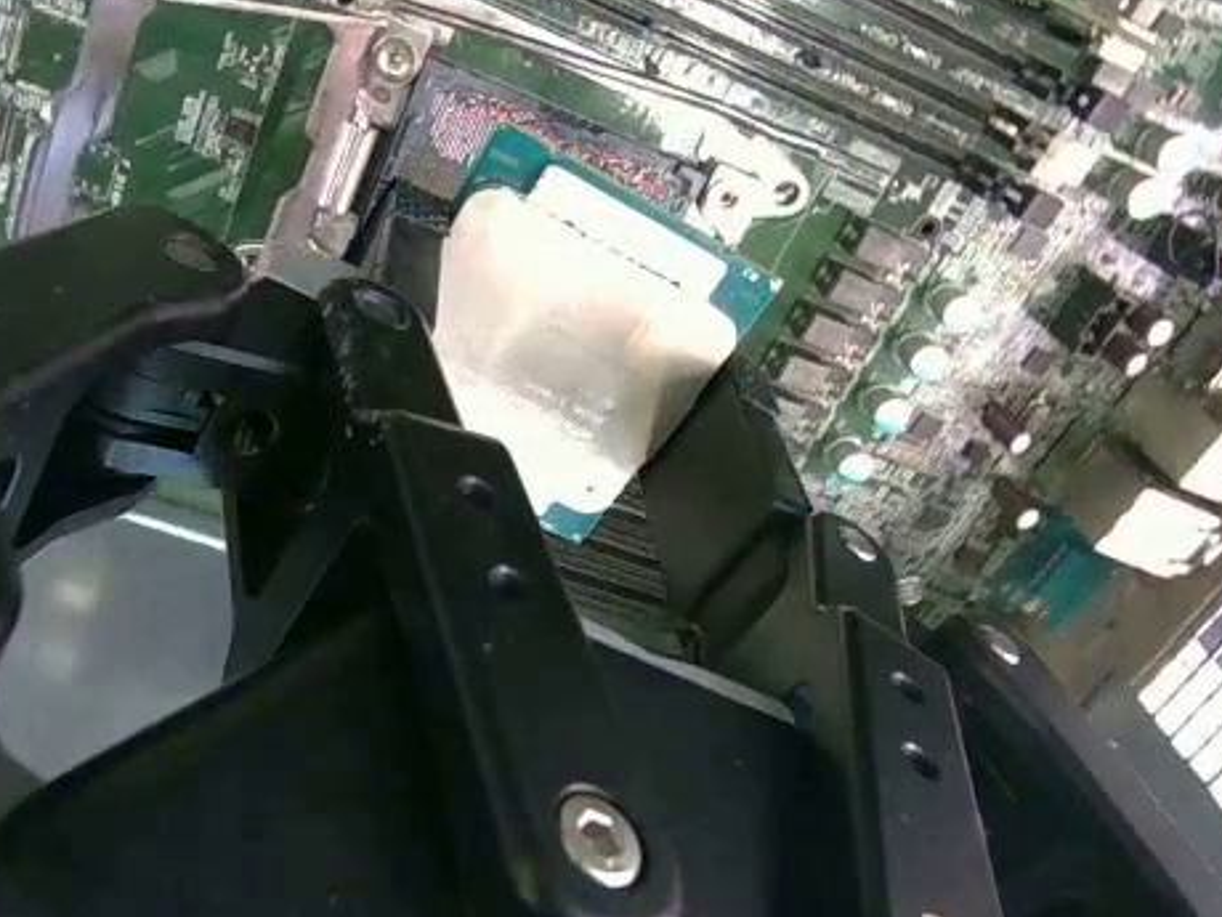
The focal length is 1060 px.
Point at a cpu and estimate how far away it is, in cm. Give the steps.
Pixel: (583, 341)
Edges: (447, 233), (680, 419)
Apparent span = sqrt((680 - 447)^2 + (419 - 233)^2) = 298 px
Actual span: about 4.4 cm
Distance = focal length * actual span / apparent span = 1060 * 4.4 / 298 = 15.7 cm
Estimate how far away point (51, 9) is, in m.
0.192
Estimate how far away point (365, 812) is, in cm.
6.8
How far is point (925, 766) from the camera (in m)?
0.088
